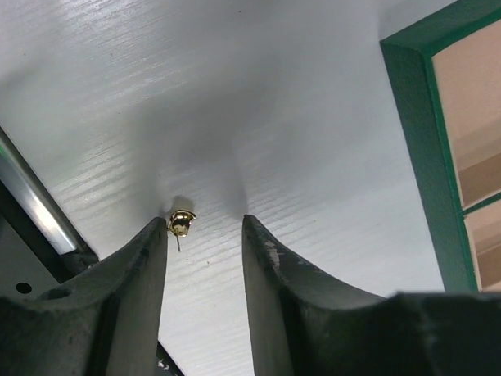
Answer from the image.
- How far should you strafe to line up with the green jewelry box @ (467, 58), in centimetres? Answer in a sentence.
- Centering the tool tip on the green jewelry box @ (467, 58) calls for a sideways translation of 9.4 centimetres to the right.
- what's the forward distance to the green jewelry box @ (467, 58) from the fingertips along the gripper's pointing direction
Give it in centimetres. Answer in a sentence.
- The remaining forward travel before the fingers are even with the green jewelry box @ (467, 58) is 3.0 centimetres.
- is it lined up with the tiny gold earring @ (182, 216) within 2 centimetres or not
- Yep
